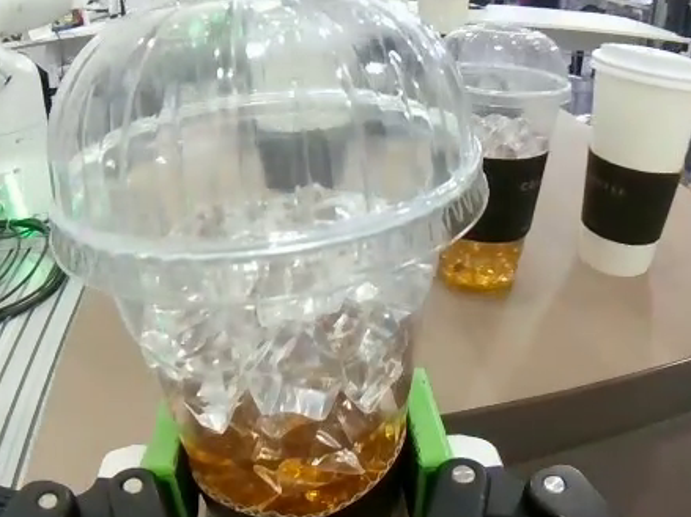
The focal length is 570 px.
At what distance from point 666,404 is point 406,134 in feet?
0.872

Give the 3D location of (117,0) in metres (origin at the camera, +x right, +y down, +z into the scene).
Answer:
(-1.042, -1.153, 2.259)

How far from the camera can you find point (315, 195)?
0.266 ft

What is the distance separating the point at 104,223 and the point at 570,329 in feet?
1.085

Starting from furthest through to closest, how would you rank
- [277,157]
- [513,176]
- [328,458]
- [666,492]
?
[513,176] > [666,492] > [328,458] > [277,157]

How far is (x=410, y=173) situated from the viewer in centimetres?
8.5

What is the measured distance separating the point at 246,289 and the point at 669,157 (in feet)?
1.192

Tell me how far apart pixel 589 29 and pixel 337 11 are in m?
2.275

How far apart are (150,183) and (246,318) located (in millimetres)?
25

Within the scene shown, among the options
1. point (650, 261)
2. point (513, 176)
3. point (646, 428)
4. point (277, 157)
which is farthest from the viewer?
point (650, 261)

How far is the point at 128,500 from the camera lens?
3.61 inches

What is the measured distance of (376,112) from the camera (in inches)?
3.24

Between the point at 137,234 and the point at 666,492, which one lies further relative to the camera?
the point at 666,492

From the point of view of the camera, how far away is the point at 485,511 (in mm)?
91

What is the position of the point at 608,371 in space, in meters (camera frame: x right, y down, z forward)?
(0.157, 0.069, 0.313)

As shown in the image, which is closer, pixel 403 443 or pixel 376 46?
pixel 376 46

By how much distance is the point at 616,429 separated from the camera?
264 mm

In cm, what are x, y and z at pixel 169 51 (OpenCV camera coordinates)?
(-2.7, -3.1, 7.9)

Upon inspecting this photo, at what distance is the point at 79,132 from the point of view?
8.2cm

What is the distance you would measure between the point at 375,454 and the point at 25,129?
2.661 feet

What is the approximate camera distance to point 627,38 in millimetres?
1982

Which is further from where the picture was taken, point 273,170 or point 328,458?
point 328,458

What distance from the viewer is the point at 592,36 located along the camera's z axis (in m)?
1.975
